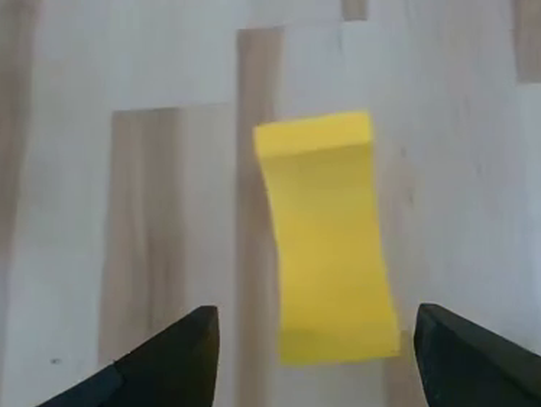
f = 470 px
Prompt: For a two-finger grasp, how wide is the yellow arch block?
Response: 2.8 cm

Prompt: Sanity check: how long is the yellow arch block really?
Response: 6.2 cm

